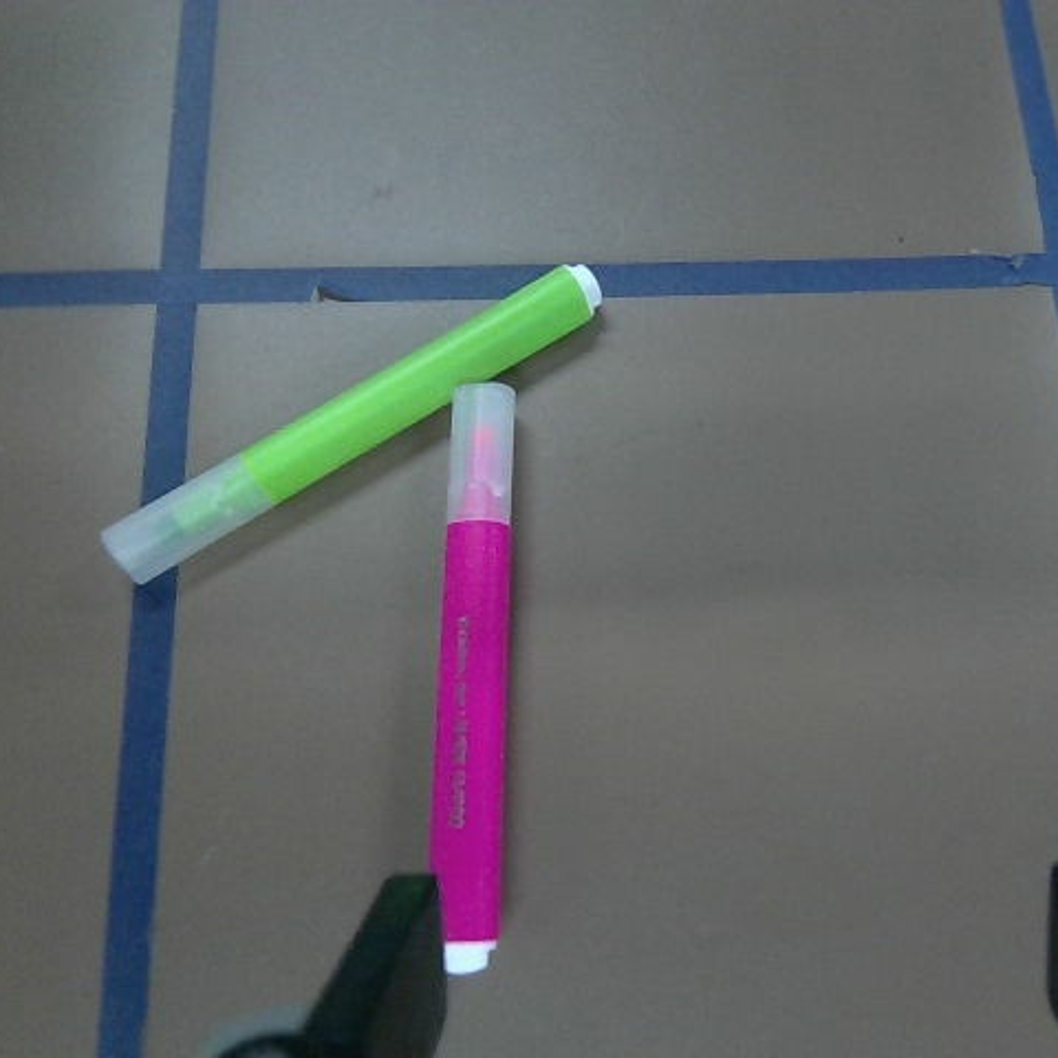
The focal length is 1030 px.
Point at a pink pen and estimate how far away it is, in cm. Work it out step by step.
Position in the image: (470, 726)
Endpoints: (462, 973), (481, 385)
Apparent size = sqrt((481 - 462)^2 + (973 - 385)^2) = 588 px
Real size: about 13.4 cm
Distance = focal length * real size / apparent size = 1030 * 13.4 / 588 = 23.5 cm
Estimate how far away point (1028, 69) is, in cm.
30.4
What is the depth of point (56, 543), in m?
0.25
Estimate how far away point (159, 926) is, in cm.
22.3
